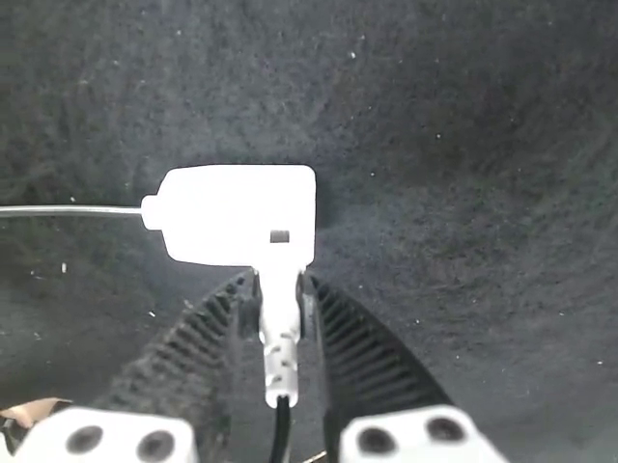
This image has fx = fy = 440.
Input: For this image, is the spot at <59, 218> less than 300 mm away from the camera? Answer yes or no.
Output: yes
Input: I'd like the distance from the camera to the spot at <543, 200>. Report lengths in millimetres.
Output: about 152 mm
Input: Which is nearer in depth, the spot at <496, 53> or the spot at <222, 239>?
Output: the spot at <496, 53>
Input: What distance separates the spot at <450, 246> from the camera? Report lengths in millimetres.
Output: about 164 mm
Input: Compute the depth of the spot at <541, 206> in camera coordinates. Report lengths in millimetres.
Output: about 153 mm
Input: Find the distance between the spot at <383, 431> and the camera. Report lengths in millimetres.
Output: about 76 mm
